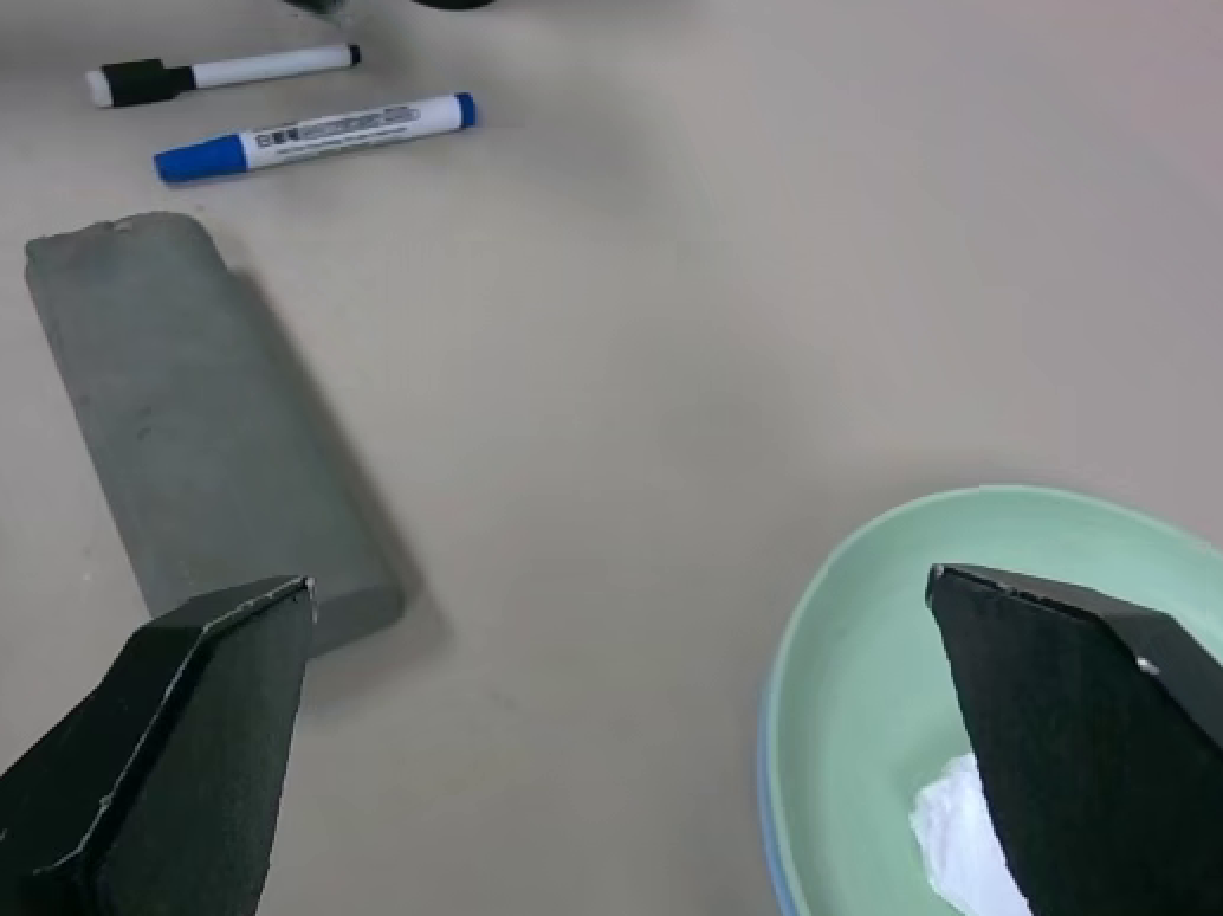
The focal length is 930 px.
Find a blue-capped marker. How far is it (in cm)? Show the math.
Position in the image: (237, 152)
Edges: (156, 168), (475, 108)
Span in the image = √((475 − 156)² + (168 − 108)²) = 325 px
Real span ≈ 11.5 cm
Depth = focal length × real span / span in the image = 930 × 11.5 / 325 = 32.9 cm
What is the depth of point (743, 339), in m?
0.303
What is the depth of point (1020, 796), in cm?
8.5
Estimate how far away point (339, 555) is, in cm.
22.9
